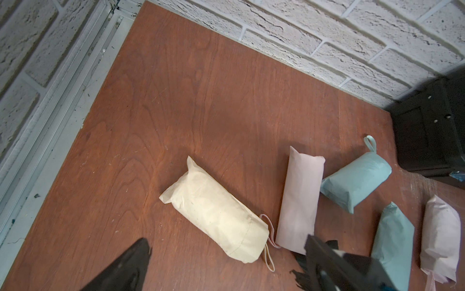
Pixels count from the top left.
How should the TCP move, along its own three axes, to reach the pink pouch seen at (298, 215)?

11.8 cm to the right; 13.2 cm down; 13.9 cm forward.

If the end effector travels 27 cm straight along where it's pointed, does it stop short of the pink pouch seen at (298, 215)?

No.

